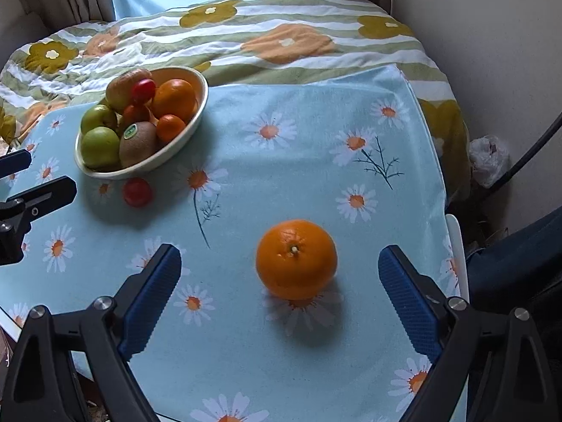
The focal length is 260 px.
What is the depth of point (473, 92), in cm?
64.8
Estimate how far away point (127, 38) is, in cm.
92.0
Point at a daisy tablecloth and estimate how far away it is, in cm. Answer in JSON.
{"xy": [320, 356], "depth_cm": 16.6}
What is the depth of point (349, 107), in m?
0.313
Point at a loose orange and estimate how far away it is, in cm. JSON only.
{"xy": [296, 258], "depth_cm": 16.7}
